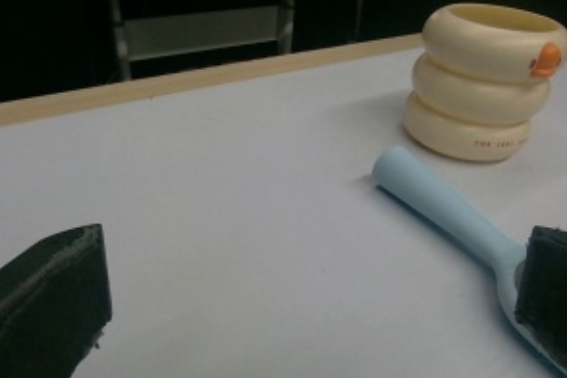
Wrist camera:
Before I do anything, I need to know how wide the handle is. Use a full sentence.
The handle is roughly 23mm across.

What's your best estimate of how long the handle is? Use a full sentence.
The object referred to as the handle is roughly 103mm long.

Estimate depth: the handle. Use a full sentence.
From the lens, the handle is about 275mm away.

